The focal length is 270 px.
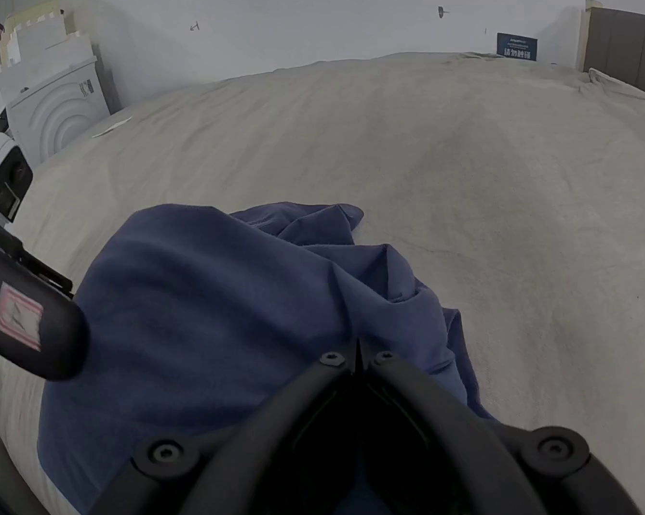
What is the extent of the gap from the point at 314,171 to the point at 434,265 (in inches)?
5.65

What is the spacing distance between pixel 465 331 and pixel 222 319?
119 millimetres

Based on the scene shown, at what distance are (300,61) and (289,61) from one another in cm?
4.3

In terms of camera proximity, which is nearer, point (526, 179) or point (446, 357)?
point (446, 357)

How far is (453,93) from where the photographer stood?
14.07 inches

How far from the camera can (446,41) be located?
2.257 ft

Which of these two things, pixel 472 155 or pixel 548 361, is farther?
pixel 472 155

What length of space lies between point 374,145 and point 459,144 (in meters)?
0.091

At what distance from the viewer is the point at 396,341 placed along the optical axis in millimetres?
101

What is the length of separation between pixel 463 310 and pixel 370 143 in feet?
0.661

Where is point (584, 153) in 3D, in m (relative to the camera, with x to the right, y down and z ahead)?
(0.299, -0.111, 0.199)

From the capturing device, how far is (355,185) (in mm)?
221

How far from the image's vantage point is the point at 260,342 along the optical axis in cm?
11.9

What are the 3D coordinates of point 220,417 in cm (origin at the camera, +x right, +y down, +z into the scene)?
(-4.6, 7.0, 10.4)

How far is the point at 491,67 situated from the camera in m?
0.508

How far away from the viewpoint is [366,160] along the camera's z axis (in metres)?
0.244

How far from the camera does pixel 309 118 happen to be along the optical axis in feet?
1.120

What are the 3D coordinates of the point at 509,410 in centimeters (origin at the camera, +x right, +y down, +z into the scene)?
(8.2, 7.5, 9.5)

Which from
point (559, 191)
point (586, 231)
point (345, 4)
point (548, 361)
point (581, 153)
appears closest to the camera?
point (548, 361)

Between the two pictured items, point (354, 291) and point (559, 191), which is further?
point (559, 191)

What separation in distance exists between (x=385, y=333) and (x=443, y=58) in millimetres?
860

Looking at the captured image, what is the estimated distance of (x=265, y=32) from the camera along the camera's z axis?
2.592ft

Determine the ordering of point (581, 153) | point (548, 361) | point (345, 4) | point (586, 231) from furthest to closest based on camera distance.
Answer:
point (345, 4), point (581, 153), point (586, 231), point (548, 361)
